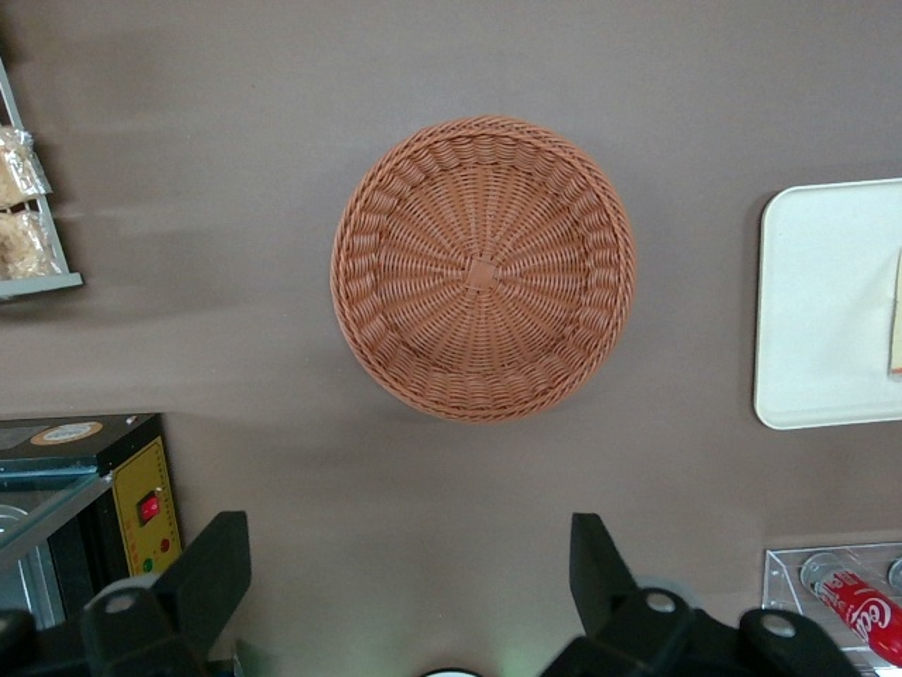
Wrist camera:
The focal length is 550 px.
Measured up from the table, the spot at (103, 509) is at 12.1 cm.
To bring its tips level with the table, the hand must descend 43.4 cm.
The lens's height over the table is 58.2 cm.
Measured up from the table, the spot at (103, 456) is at 10.4 cm.
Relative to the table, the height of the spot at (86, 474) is 11.7 cm.
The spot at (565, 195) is 2.2 cm above the table.
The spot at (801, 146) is 0.0 cm above the table.
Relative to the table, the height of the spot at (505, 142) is 4.5 cm.
